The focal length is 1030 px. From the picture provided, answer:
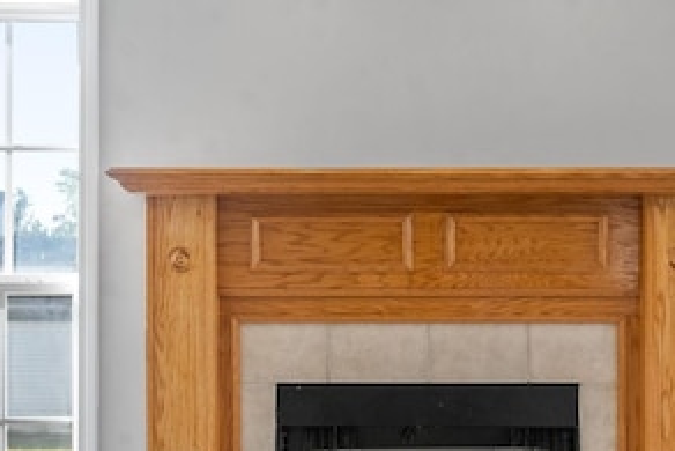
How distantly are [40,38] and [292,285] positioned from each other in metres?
1.16

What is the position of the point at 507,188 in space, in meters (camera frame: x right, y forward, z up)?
(0.49, 2.93, 0.11)

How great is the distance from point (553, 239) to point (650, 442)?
67 cm

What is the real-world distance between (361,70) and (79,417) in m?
1.39

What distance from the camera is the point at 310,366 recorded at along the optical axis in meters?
3.15

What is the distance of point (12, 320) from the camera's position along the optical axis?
11.1 ft

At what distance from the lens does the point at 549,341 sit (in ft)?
10.2

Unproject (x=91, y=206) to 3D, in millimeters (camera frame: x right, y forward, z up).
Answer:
(-755, 3285, 54)

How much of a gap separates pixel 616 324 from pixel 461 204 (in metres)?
0.60

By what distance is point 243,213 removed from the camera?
3.13m

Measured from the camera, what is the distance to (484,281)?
3067 mm

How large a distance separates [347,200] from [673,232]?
3.17 feet

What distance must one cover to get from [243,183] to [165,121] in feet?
1.44

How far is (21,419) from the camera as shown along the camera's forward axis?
3.36 metres

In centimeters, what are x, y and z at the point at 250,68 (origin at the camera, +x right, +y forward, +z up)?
(-26, 328, 49)

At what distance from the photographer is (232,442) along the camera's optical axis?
315 cm

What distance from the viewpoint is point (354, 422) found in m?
3.12

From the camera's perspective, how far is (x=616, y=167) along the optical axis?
3.02 metres
